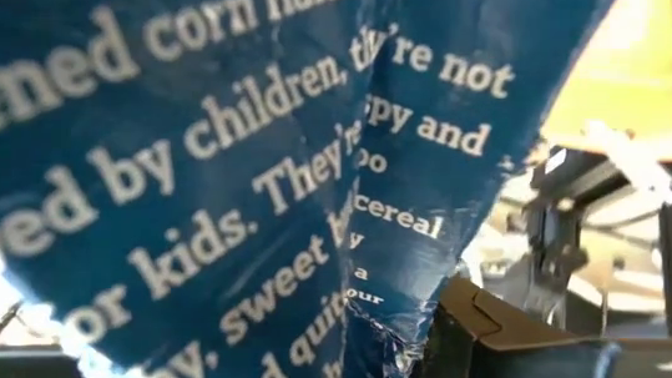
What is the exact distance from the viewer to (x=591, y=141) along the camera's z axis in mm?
423

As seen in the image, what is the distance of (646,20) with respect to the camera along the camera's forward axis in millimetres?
372

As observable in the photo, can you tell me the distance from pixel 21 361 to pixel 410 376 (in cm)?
7.4

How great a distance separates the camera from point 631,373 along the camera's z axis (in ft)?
0.129

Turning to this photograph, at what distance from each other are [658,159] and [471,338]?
0.458m

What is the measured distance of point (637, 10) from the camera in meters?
0.366

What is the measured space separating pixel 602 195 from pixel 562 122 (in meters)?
0.233

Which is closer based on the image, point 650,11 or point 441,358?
point 441,358

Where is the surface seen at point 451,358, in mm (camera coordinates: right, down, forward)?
(19, 29, 71)

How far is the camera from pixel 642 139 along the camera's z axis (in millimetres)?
406

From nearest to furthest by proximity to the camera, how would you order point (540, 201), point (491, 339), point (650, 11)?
point (491, 339), point (650, 11), point (540, 201)

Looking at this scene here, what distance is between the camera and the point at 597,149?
431 millimetres

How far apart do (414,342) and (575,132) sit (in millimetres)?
411

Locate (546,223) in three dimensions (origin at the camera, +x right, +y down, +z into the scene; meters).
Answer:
(0.309, 0.052, 0.626)

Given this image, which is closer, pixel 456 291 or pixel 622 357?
pixel 622 357

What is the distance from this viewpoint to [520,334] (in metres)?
0.064

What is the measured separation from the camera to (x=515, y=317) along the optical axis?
7.0cm

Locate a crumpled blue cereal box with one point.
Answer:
(223, 156)
